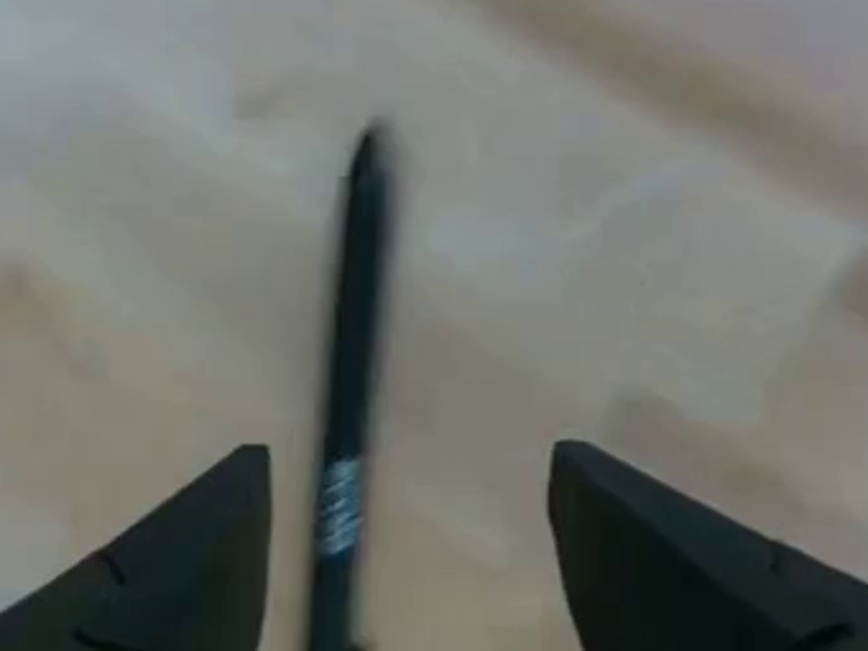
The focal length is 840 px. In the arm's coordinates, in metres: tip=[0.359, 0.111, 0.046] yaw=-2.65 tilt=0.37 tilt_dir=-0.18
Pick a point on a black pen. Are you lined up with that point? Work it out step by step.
Black pen: pixel (351, 404)
Where the gripper would land: (495, 406)
Gap right in the picture: about -0.029 m
Gap up in the picture: about -0.001 m
Picture right, in the arm's axes = (cos(yaw), sin(yaw)) = (cos(-2.65), sin(-2.65)) = (-0.882, -0.472)
Picture up, in the arm's axes = (-sin(yaw), cos(yaw)) = (0.472, -0.882)
Move = gap right * picture right + gap up * picture up = -0.029 * (-0.882, -0.472) + (-0.001) * (0.472, -0.882) = (0.025, 0.015) m
Goal = tip + move = (0.359, 0.111) + (0.025, 0.015) = (0.384, 0.126) m
Distance to move = sqrt(0.025^2 + 0.015^2) = 0.029 m
Lined up (within 0.02 m)? 0.029 >= 0.02, so no
